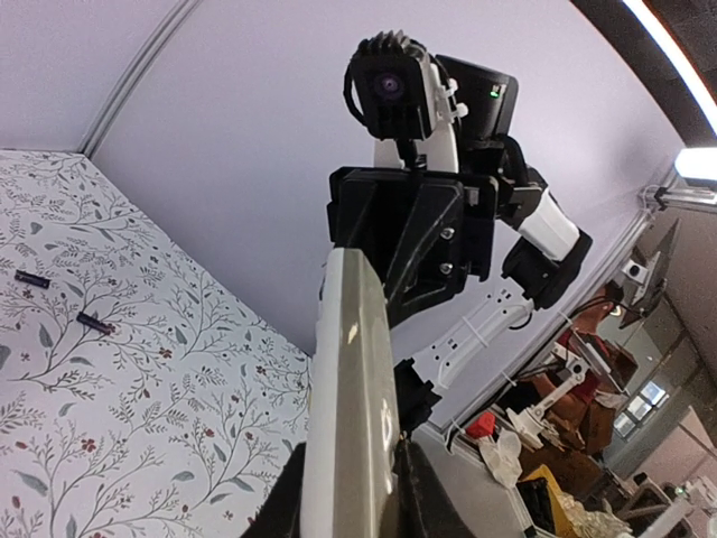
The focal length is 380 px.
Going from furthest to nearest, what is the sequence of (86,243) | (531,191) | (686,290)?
(686,290)
(86,243)
(531,191)

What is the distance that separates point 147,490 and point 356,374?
0.29m

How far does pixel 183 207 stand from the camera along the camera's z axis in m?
0.71

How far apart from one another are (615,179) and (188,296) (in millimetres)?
865

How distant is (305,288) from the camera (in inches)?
29.01

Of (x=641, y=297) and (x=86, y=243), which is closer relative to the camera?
(x=86, y=243)

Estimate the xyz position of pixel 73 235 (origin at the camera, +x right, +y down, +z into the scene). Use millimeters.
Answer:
(-397, -39, 437)

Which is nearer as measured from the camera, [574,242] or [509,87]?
[509,87]

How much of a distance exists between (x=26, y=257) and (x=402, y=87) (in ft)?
1.48

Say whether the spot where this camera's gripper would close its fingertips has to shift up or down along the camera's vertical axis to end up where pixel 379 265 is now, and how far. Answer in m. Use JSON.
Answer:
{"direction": "up", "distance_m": 0.051}

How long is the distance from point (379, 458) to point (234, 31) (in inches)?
31.30

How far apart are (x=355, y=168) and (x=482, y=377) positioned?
2.240 feet

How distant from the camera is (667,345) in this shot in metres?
3.48

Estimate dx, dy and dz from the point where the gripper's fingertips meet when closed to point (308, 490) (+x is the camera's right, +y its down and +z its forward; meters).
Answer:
(-0.009, -0.008, -0.028)

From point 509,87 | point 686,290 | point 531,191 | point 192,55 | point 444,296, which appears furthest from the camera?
point 686,290

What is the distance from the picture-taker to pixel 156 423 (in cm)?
32.3

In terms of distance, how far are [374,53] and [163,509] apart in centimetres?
36.0

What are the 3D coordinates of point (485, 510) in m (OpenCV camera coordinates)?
(0.257, 0.486, 0.618)

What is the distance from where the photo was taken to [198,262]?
72.8cm

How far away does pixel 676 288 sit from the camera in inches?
130.90

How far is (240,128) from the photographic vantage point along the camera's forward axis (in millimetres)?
679

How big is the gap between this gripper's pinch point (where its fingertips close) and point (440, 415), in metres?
0.78

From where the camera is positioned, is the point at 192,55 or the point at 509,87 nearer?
the point at 509,87

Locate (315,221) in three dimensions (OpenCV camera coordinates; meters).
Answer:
(-0.075, -0.080, 0.711)

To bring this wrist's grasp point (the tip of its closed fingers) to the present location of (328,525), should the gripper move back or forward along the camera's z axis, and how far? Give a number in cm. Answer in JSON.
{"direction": "back", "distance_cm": 3.7}

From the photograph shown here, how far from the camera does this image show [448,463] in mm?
699

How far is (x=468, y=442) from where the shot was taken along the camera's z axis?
876mm
